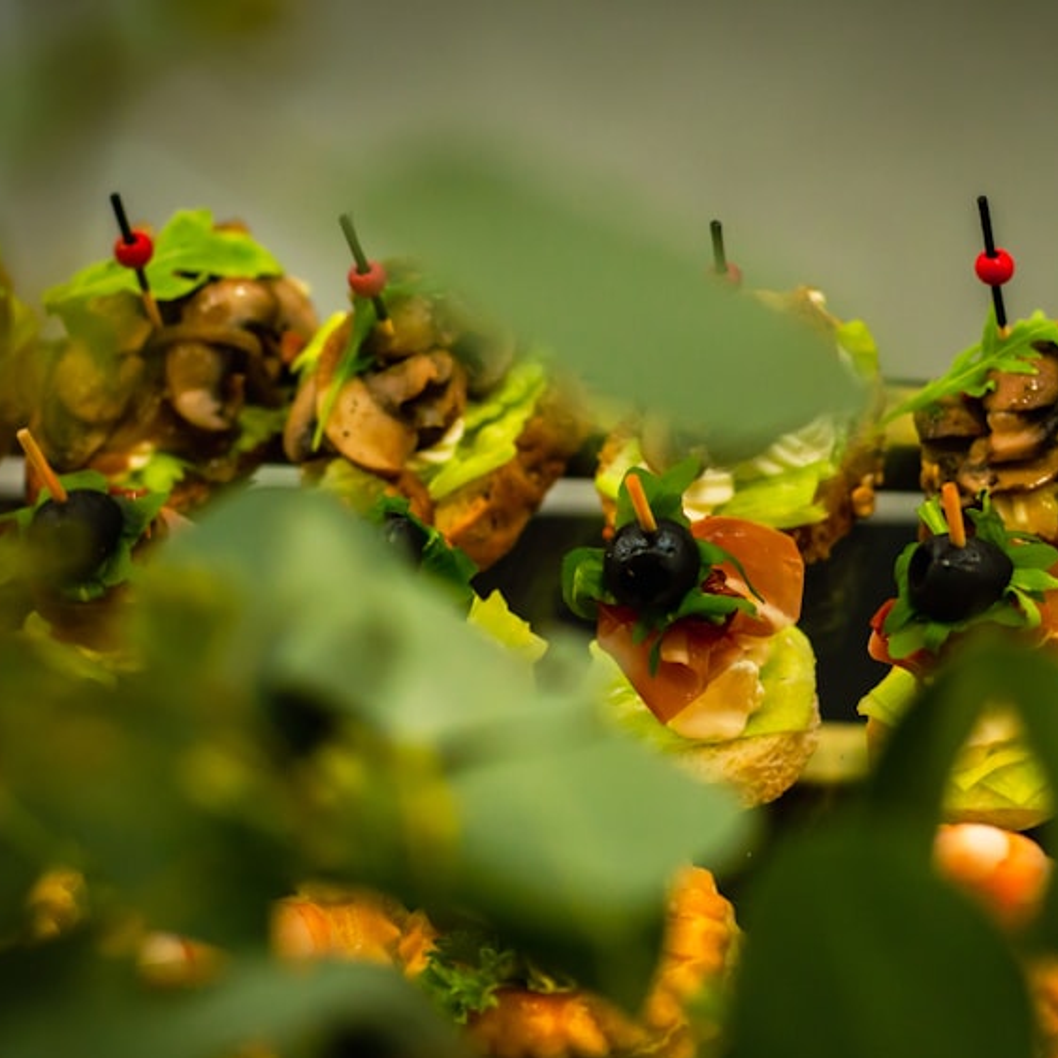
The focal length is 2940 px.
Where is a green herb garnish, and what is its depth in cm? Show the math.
Location: (172, 264)
Endpoints: (44, 294), (258, 243)
Span in pixels = √((258 - 44)² + (294 - 243)²) = 220 px
True span ≈ 4.7 cm
Depth = focal length × true span / span in pixels = 2940 × 4.7 / 220 = 62.8 cm
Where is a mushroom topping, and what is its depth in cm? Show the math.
Location: (217, 349)
Endpoints: (189, 422), (243, 279)
Span in pixels = √((243 - 189)² + (422 - 279)²) = 153 px
True span ≈ 3.2 cm
Depth = focal length × true span / span in pixels = 2940 × 3.2 / 153 = 61.5 cm
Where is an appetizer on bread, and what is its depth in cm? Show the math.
Location: (991, 601)
Endpoints: (949, 484), (1017, 827)
Span in pixels = √((1017 - 949)² + (827 - 484)²) = 350 px
True span ≈ 6.1 cm
Depth = focal length × true span / span in pixels = 2940 × 6.1 / 350 = 51.2 cm
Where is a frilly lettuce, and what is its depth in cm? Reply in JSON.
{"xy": [1009, 753], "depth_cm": 52.1}
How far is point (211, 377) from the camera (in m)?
0.62
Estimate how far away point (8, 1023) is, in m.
0.26
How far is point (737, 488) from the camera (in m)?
0.60
